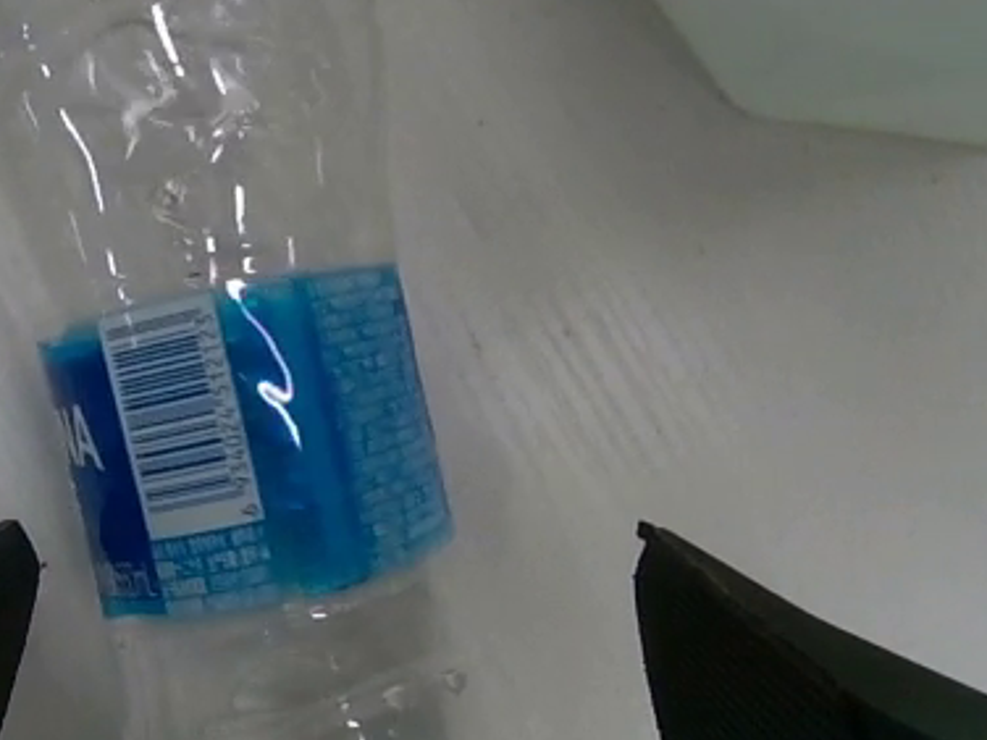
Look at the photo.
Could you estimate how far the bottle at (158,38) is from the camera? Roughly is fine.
approx. 185 mm
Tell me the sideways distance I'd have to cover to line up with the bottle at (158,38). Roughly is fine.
33 mm to the left
